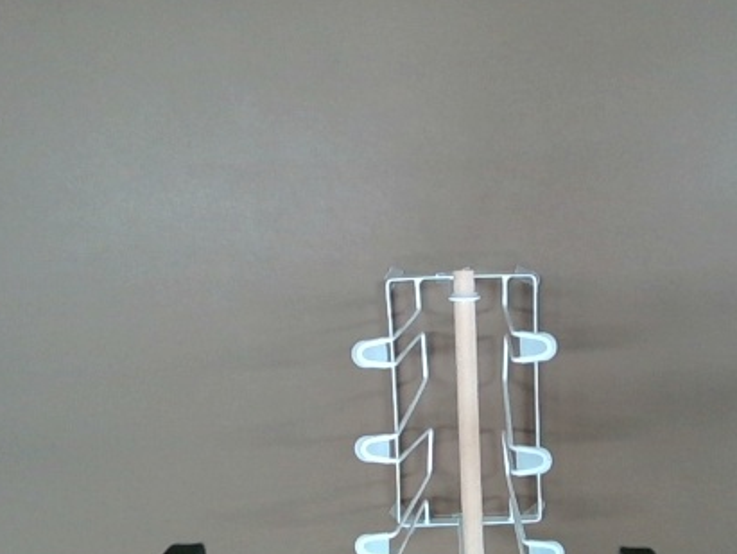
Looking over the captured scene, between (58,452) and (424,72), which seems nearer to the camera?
(424,72)

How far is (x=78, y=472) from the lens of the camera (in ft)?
2.205

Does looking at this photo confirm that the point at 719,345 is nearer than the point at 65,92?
Yes

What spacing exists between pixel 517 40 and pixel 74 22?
0.382m

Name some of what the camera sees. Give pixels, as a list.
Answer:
- cup holder (454, 445)

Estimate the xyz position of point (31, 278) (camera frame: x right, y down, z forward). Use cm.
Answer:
(-30.1, 0.3, 66.6)

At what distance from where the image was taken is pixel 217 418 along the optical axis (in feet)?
2.140

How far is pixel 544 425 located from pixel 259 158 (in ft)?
1.144

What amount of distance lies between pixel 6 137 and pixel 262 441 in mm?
351

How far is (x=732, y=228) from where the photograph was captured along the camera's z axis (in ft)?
1.908

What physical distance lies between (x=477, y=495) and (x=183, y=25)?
46.6 centimetres

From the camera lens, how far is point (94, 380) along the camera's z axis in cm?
66.5

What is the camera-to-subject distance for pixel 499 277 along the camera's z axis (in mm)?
609

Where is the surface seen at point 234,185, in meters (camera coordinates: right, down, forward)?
(-0.116, -0.079, 0.638)

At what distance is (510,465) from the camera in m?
0.473

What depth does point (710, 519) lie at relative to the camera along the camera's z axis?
0.597m

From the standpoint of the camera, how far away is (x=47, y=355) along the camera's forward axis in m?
0.669
